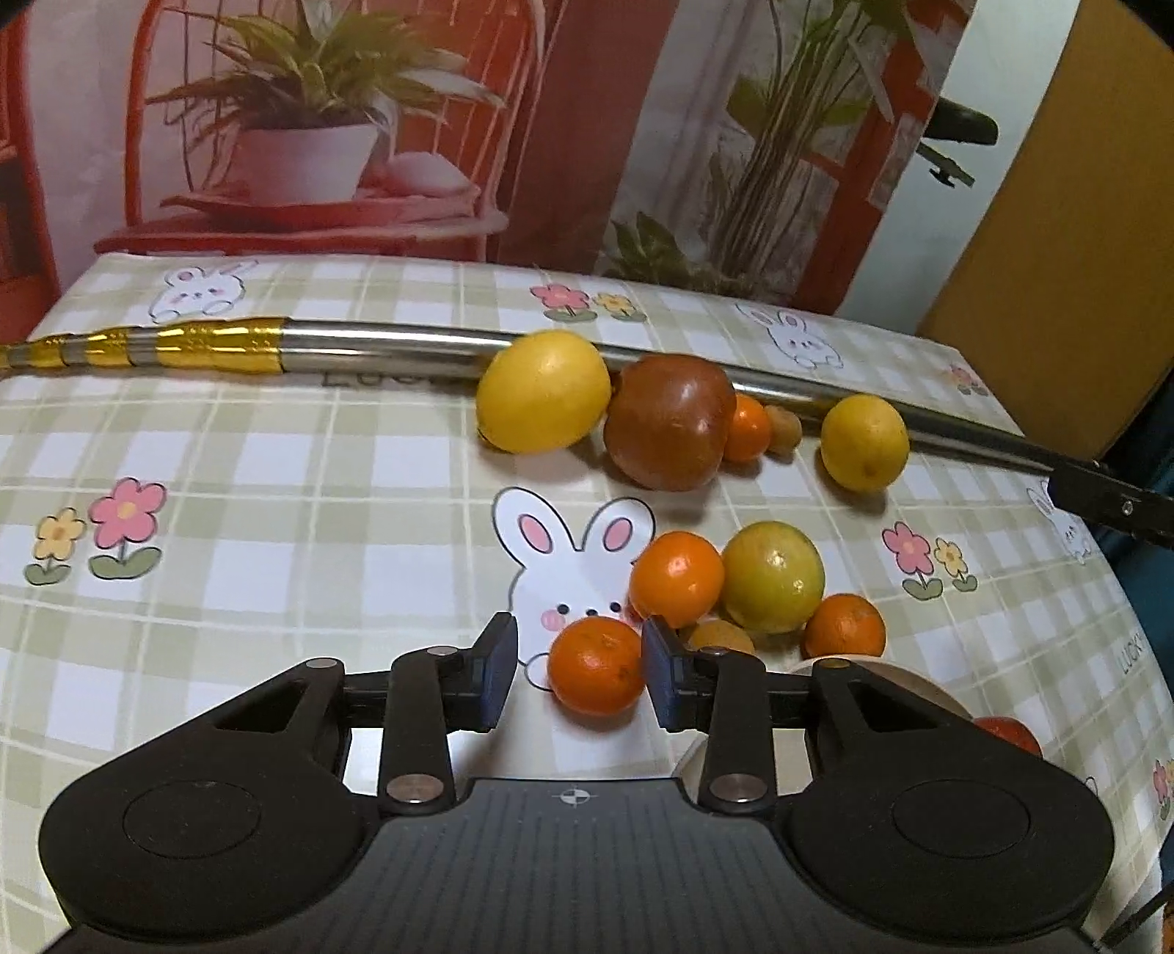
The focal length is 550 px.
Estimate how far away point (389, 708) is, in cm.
7.9
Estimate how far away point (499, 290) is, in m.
0.35
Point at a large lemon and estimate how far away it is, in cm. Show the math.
Pixel: (543, 389)
Endpoints: (475, 408), (609, 376)
Size in the image = √((609 - 475)² + (408 - 376)²) = 138 px
True size ≈ 5.9 cm
Distance = focal length · true size / size in the image = 550 · 5.9 / 138 = 23.5 cm
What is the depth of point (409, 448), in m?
0.24
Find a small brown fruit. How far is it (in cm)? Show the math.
Pixel: (784, 429)
Endpoints: (782, 407), (784, 459)
Size in the image = √((784 - 782)² + (459 - 407)²) = 52 px
True size ≈ 2.9 cm
Distance = focal length · true size / size in the image = 550 · 2.9 / 52 = 30.7 cm
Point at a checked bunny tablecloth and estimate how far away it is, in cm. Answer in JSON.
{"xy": [257, 514], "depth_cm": 19.7}
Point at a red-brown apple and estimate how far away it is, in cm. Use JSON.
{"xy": [671, 422], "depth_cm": 22.5}
